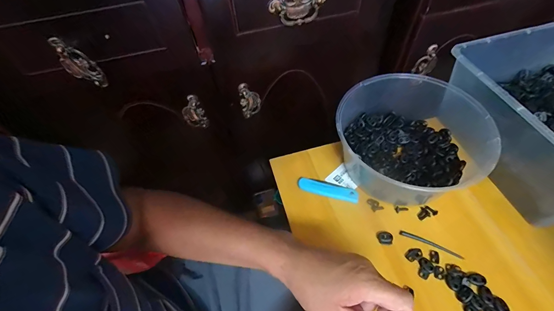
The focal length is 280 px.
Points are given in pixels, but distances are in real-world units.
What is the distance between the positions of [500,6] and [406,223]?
0.413 meters

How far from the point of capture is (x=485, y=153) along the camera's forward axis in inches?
15.87

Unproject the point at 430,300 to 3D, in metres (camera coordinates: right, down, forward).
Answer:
(0.205, 0.193, 0.369)

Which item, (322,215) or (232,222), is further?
(322,215)

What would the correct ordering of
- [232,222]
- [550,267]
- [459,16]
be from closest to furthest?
[232,222] → [550,267] → [459,16]

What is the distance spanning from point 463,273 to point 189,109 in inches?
20.69

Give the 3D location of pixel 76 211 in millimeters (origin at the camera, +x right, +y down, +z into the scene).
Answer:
(-174, 49, 240)

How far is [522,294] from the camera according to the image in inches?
15.12

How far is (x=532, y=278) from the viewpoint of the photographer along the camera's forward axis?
39.3 cm

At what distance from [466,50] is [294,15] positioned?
0.961 feet

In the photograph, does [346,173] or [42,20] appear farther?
[346,173]

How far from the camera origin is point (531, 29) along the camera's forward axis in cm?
47.2

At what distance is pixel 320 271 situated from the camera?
0.288 m

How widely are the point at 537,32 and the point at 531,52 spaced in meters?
0.046

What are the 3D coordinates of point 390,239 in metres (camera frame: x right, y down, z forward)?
(0.170, 0.126, 0.415)

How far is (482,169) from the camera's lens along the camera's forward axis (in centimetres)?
37.6

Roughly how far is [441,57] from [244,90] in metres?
0.394

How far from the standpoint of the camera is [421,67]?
1.802 feet

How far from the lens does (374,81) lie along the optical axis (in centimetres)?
48.0

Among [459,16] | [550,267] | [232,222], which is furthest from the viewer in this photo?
[459,16]

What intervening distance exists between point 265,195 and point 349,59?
18.65 inches

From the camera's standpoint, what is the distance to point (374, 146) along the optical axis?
1.647 feet

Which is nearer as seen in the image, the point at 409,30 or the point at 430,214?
the point at 430,214
